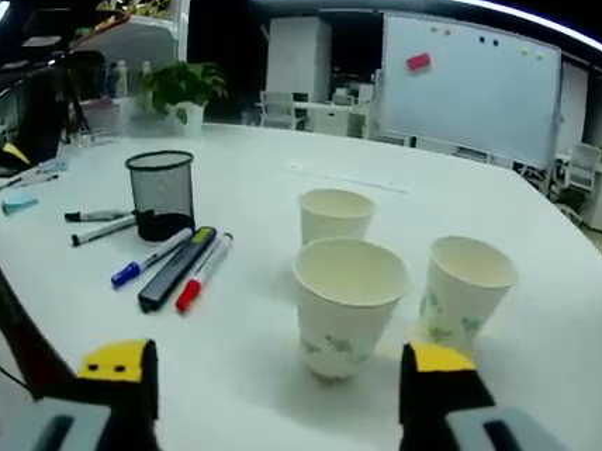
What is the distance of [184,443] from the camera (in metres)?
0.132

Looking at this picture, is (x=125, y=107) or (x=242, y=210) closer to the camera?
(x=242, y=210)

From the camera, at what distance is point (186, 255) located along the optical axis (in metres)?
0.299

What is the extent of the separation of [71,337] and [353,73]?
643.0cm

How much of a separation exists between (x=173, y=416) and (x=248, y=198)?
38.6 centimetres

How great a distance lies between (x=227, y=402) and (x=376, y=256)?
0.468 feet

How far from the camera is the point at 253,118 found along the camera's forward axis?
532.4cm

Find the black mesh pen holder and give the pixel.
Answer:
(159, 194)

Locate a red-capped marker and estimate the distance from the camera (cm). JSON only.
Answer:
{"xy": [203, 273], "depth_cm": 27.3}

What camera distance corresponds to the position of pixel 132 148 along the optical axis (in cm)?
83.7

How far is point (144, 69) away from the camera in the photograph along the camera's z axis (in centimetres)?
114.9

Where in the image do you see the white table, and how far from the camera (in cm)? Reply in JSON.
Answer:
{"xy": [241, 358], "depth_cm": 20.3}

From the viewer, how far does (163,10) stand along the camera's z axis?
104.7 cm

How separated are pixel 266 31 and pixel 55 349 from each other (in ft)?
21.513

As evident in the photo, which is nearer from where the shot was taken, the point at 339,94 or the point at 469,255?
the point at 469,255

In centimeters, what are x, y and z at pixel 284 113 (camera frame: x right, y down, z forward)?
(-18.5, -135.9, 340.3)

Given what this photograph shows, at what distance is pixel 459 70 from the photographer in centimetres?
105.9

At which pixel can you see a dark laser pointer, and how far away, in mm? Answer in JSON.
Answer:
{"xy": [176, 269], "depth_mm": 277}

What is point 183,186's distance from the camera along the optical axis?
333 millimetres

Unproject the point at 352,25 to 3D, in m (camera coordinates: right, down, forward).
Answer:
(1.138, -4.088, 5.053)

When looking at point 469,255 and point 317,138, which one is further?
point 317,138

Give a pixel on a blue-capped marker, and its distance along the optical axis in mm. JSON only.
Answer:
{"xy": [151, 259], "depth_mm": 290}
